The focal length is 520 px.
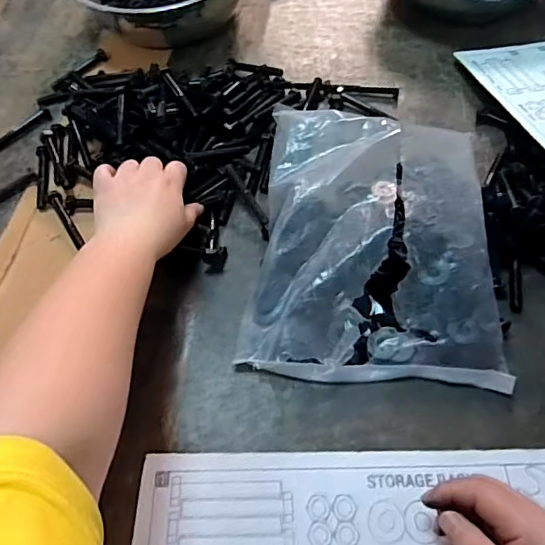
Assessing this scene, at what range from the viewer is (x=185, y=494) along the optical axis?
1.326 feet

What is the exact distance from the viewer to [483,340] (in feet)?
1.417

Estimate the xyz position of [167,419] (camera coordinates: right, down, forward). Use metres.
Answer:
(-0.084, 0.114, 0.431)

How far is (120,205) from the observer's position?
0.412m

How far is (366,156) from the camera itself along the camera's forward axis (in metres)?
0.468

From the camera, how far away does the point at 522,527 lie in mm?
327

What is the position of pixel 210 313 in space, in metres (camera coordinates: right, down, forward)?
(-0.055, 0.034, 0.473)

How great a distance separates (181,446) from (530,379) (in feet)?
0.931

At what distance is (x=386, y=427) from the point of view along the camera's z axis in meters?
0.423

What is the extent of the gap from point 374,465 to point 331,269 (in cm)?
15.1

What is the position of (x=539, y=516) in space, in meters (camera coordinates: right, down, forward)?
(0.162, 0.146, 0.336)

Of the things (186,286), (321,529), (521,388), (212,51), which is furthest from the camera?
(212,51)

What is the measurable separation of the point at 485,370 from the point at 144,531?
11.20 inches

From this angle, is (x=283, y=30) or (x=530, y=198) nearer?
(x=530, y=198)

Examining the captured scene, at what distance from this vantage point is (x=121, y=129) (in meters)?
0.531

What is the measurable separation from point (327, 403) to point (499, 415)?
136 millimetres

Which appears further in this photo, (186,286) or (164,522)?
(186,286)

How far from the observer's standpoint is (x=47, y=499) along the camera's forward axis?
230 mm

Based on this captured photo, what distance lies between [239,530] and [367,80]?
1.621 feet

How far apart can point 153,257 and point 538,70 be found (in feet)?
1.659

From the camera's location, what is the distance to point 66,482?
248 millimetres

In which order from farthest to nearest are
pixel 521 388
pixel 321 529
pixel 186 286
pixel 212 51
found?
pixel 212 51, pixel 186 286, pixel 521 388, pixel 321 529

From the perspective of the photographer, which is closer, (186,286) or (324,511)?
(324,511)
